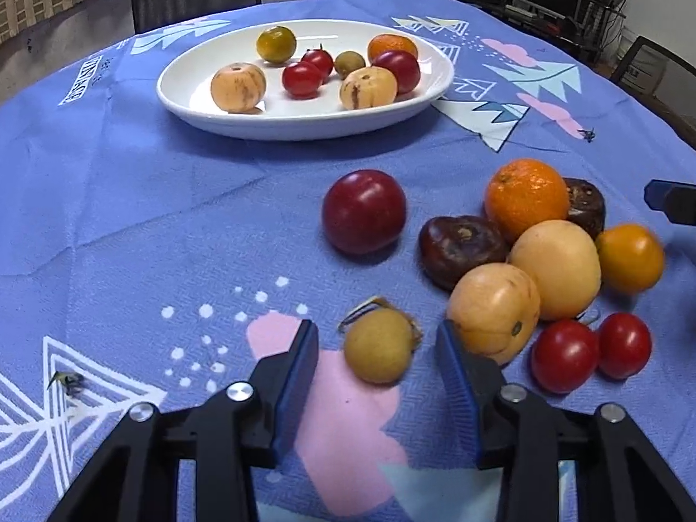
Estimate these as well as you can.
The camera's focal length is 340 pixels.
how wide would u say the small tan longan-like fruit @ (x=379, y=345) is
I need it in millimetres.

25 millimetres

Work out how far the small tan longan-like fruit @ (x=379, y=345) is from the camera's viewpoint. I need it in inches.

4.6 inches

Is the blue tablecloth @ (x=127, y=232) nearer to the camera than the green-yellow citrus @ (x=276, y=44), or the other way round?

The blue tablecloth

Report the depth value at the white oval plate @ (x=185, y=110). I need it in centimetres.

17.9 centimetres

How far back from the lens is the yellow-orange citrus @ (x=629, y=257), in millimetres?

136 millimetres

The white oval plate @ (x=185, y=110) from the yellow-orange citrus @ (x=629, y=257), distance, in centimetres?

26.5 centimetres

